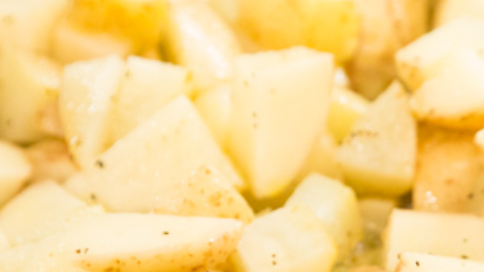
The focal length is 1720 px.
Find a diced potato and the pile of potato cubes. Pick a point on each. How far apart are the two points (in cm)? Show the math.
Diced potato: pixel (156, 161), depth: about 40.1 cm
Pile of potato cubes: pixel (286, 162), depth: about 41.2 cm
Difference across the image: about 3.0 cm
Depth difference = 41.2 - 40.1 = 1.1 cm
Total distance = sqrt(difference across the image^2 + depth difference^2) = sqrt(3.0^2 + 1.1^2) = 3.2 cm
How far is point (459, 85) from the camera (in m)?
0.406
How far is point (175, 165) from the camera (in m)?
0.400
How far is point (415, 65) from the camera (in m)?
0.413
